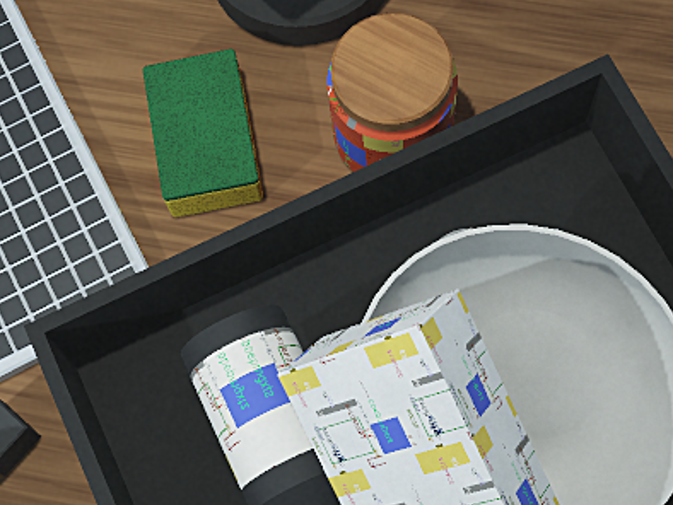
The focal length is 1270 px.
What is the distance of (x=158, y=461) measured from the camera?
2.650 ft

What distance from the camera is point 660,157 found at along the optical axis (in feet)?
2.56

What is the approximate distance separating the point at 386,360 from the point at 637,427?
16.7 centimetres

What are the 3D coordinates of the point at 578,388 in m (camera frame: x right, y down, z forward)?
(0.139, 0.078, 0.735)

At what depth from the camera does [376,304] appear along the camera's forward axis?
2.368 feet

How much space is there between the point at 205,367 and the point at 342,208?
0.15m

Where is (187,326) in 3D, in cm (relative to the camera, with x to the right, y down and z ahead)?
(-9.9, 4.9, 83.6)

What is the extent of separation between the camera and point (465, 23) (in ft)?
2.95

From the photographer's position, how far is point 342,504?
2.264ft

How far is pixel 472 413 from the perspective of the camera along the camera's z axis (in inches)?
25.54

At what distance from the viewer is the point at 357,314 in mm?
832

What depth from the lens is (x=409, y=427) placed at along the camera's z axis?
2.150 ft

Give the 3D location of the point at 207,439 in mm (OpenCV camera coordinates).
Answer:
(-83, 121, 811)

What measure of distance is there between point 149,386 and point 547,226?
0.929 feet

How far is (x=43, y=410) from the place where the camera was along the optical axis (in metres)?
0.82
